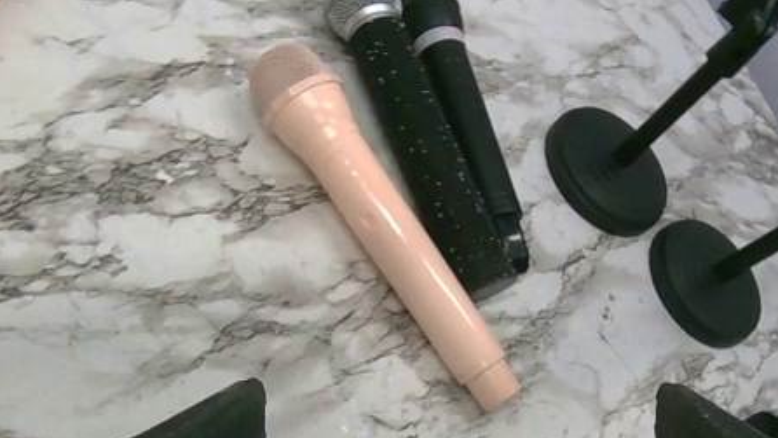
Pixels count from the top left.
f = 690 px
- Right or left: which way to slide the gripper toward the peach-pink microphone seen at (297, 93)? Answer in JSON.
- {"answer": "left"}
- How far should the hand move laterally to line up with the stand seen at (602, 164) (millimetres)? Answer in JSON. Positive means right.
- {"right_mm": 92}
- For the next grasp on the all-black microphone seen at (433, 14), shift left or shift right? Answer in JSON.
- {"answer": "left"}
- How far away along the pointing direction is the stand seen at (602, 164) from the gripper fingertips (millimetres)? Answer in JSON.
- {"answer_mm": 338}
